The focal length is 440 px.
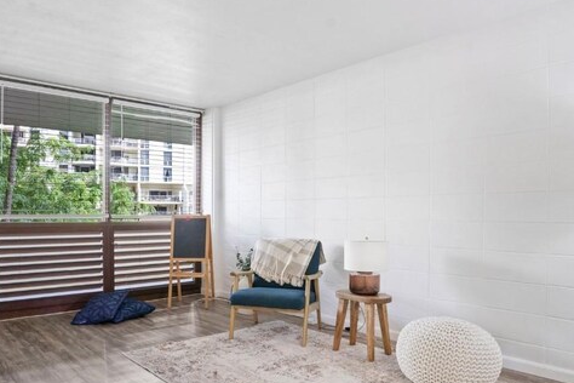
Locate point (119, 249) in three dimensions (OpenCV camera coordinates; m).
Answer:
(-1.95, 0.67, 5.05)

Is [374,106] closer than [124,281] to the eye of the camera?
Yes

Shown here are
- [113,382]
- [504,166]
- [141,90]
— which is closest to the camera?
[113,382]

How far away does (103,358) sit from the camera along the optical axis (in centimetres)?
319

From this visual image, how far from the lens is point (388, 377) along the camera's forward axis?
289 cm

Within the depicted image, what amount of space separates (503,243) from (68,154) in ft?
14.1

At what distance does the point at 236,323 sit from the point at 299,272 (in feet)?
3.01

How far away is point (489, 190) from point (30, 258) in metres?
4.31

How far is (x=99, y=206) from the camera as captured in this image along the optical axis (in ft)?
16.4

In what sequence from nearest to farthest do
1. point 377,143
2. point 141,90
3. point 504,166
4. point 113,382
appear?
point 113,382 → point 504,166 → point 377,143 → point 141,90

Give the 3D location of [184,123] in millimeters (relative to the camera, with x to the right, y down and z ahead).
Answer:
(-1350, -895, 5827)

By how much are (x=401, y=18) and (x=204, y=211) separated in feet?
11.6

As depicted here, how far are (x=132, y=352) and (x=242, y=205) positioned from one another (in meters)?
2.45

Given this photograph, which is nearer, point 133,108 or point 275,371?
point 275,371

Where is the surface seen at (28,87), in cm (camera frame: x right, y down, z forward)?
(-268, -107, 452)

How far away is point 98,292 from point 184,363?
2.21 metres

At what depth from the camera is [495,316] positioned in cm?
322

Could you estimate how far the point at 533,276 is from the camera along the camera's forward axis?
3.07m

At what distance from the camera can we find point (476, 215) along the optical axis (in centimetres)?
336

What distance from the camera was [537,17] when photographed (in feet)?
10.4

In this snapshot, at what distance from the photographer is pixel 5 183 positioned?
437 cm

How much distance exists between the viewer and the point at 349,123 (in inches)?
168
